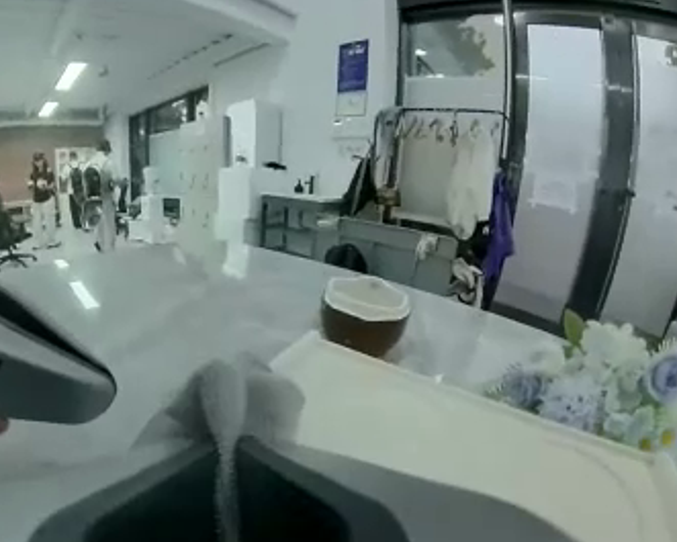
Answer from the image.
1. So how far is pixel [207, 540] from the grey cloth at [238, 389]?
6 cm.
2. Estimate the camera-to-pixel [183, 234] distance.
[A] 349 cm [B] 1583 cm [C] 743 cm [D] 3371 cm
[A] 349 cm
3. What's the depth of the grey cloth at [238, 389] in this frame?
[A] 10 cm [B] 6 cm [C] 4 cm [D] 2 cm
[A] 10 cm
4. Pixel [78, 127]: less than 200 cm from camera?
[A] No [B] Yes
[A] No
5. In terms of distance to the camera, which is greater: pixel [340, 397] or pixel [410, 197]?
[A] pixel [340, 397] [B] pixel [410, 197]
[B] pixel [410, 197]
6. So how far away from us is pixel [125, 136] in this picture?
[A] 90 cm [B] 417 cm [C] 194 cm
[B] 417 cm
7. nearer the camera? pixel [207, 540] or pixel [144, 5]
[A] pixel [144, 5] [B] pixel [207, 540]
[B] pixel [207, 540]
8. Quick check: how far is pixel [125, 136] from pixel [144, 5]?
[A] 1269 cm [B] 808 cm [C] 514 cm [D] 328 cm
[D] 328 cm
